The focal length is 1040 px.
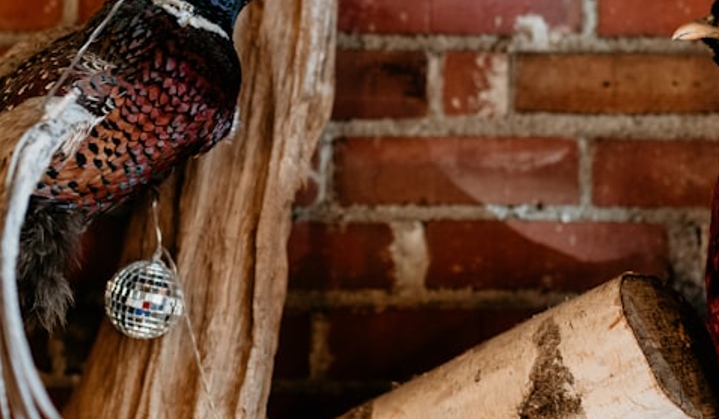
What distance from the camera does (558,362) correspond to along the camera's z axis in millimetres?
900

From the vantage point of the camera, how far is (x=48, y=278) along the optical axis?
99cm

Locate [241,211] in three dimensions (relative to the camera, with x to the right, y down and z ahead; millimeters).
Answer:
(-118, 2, 1058)

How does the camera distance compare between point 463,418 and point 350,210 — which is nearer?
point 463,418

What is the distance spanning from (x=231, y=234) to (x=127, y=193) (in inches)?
5.2

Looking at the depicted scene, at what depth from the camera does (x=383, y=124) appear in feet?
3.97

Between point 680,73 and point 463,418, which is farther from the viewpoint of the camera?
point 680,73

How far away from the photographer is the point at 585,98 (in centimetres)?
119

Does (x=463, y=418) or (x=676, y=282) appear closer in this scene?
(x=463, y=418)

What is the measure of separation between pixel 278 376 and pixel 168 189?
0.87ft

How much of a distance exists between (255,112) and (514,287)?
0.36 metres

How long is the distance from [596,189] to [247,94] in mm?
413

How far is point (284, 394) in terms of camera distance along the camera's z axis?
3.95 ft

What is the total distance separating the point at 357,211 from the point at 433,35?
22cm

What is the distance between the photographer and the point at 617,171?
3.90 feet

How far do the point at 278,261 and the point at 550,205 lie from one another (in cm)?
34

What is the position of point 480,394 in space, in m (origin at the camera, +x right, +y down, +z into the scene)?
(0.11, 0.17, 0.95)

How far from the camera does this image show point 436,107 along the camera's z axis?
3.96ft

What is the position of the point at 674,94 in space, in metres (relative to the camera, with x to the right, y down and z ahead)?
(0.37, -0.13, 1.19)

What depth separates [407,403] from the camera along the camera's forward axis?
3.29 ft

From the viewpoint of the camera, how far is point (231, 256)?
104 cm
